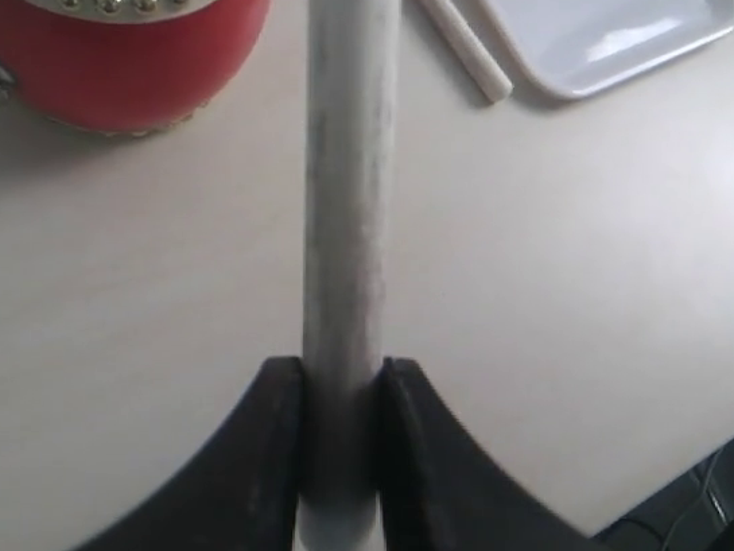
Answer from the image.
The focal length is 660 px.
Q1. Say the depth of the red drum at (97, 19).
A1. Close to 22.1 cm.

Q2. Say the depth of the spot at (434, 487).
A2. Close to 7.9 cm.

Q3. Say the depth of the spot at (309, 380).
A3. Close to 10.8 cm.

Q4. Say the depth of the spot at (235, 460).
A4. Close to 8.3 cm.

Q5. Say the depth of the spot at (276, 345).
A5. Close to 30.9 cm.

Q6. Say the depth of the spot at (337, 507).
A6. Close to 11.1 cm.

